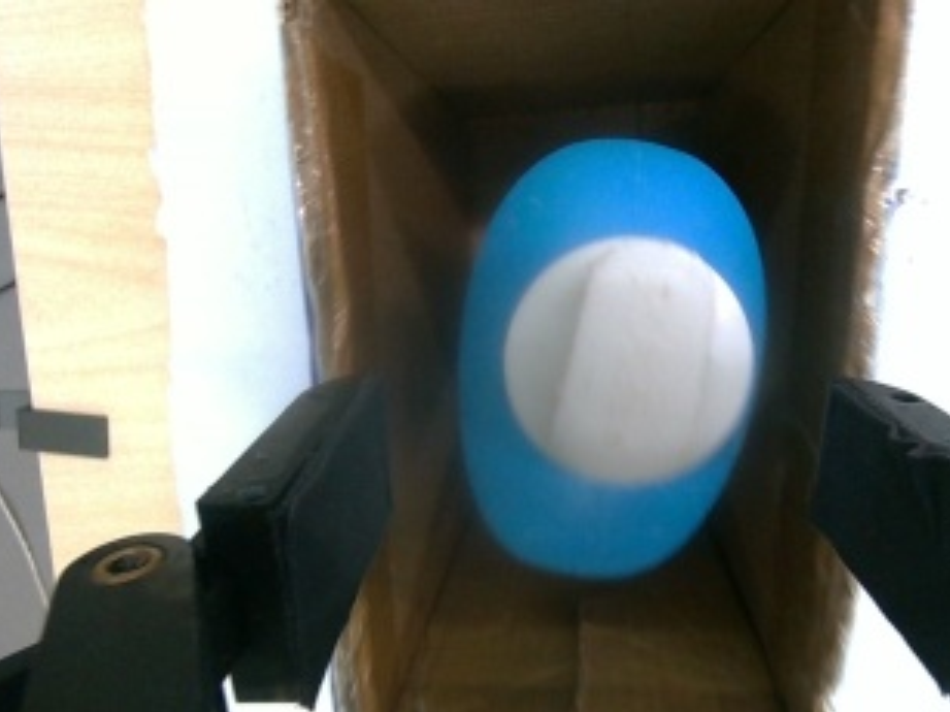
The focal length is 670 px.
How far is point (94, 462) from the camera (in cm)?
32.7
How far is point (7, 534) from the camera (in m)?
0.85
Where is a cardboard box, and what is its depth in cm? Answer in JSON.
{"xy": [459, 670], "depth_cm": 14.8}
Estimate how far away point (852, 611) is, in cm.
10.4
